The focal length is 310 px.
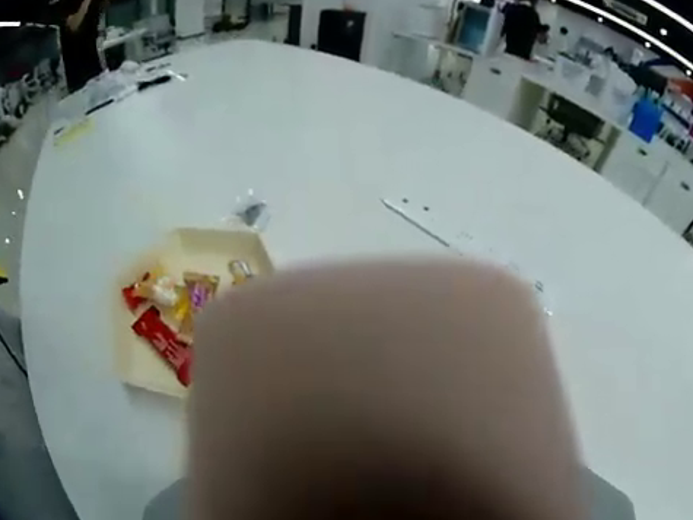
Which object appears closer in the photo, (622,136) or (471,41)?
(622,136)

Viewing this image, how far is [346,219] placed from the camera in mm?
413

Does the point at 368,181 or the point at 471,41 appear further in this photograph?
the point at 471,41

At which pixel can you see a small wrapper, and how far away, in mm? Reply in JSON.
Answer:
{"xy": [250, 212], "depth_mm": 397}

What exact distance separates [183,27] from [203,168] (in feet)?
21.930

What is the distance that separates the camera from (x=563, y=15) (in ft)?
10.955

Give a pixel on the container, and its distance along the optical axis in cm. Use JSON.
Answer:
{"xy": [142, 352], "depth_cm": 25.5}

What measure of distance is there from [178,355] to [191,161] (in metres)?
0.375

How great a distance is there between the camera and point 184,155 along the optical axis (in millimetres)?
502

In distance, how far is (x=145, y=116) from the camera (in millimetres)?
631

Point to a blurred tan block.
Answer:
(385, 430)

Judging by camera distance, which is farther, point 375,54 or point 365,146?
point 375,54

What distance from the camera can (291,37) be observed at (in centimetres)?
287.3

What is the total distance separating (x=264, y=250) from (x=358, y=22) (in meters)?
2.712

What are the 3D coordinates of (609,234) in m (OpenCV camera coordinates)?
(0.509, -0.042, 0.443)

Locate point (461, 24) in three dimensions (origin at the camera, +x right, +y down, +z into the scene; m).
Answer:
(0.815, -1.780, 1.715)

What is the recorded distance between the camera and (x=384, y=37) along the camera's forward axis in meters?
2.291

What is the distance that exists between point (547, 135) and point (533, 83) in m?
1.004

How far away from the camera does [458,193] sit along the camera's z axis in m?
0.476

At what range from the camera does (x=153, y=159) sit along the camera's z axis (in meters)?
0.491
